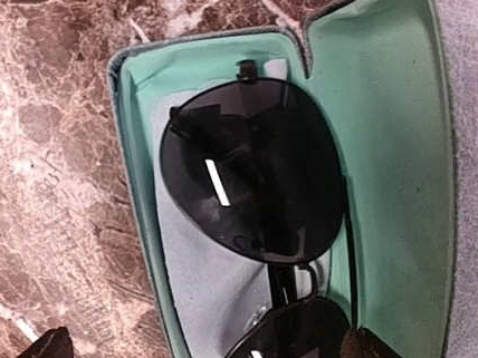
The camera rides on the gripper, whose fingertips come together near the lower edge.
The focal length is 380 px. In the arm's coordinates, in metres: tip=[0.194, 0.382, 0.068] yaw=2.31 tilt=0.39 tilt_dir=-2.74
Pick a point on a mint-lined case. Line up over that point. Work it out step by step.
Mint-lined case: pixel (393, 58)
Spot straight below the gripper: (192, 290)
Gap right in the image: about 0.054 m
Gap up in the image: about 0.080 m
Image right, in the arm's axes = (cos(yaw), sin(yaw)) = (cos(2.31), sin(2.31)) = (-0.674, 0.739)
Image up, in the arm's axes = (-sin(yaw), cos(yaw)) = (-0.739, -0.674)
Move = gap right * image right + gap up * image up = 0.054 * (-0.674, 0.739) + 0.080 * (-0.739, -0.674) = (-0.096, -0.014) m
New position = tip + move = (0.194, 0.382) + (-0.096, -0.014) = (0.098, 0.368) m
Distance to move = sqrt((-0.096)^2 + (-0.014)^2) = 0.097 m
Lined up before the move (within 0.02 m)? 0.097 >= 0.02, so no
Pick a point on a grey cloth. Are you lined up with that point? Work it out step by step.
Grey cloth: pixel (218, 286)
Spot straight below the gripper: (192, 290)
Gap right in the image: about 0.010 m
Gap up in the image: about 0.002 m
Image right, in the arm's axes = (cos(yaw), sin(yaw)) = (cos(2.31), sin(2.31)) = (-0.674, 0.739)
Image up, in the arm's axes = (-sin(yaw), cos(yaw)) = (-0.739, -0.674)
Move = gap right * image right + gap up * image up = 0.010 * (-0.674, 0.739) + 0.002 * (-0.739, -0.674) = (-0.008, 0.006) m
New position = tip + move = (0.194, 0.382) + (-0.008, 0.006) = (0.186, 0.388) m
Distance to move = sqrt((-0.008)^2 + 0.006^2) = 0.010 m
Lined up (within 0.02 m)? 0.010 < 0.02, so yes
